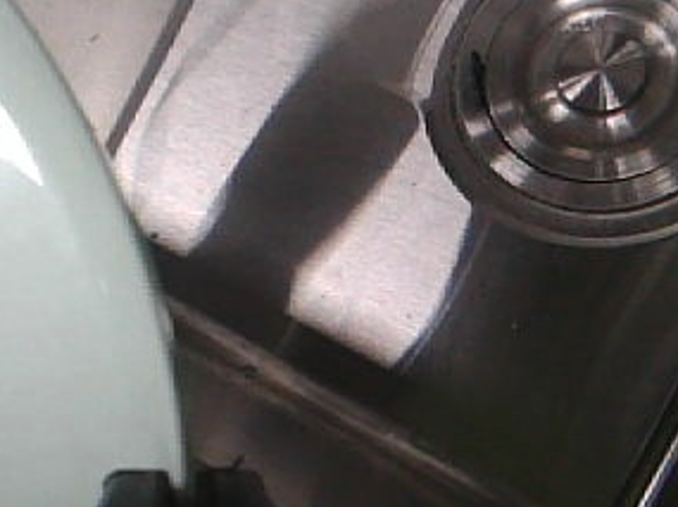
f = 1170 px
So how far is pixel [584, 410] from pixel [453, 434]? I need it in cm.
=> 5.4cm
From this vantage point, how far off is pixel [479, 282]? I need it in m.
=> 0.477m
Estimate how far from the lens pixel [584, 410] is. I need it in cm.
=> 44.4cm
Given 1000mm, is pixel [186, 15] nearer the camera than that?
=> yep
